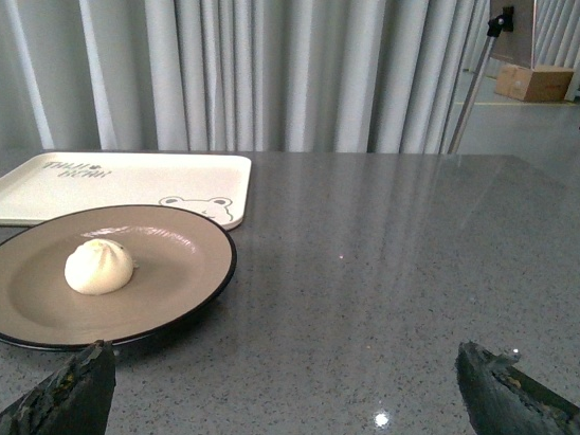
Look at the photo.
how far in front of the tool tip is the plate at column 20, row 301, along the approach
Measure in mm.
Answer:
~201 millimeters
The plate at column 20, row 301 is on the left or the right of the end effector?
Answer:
Left
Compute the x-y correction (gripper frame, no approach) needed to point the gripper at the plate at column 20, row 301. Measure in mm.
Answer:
Left: 189 millimeters and down: 130 millimeters
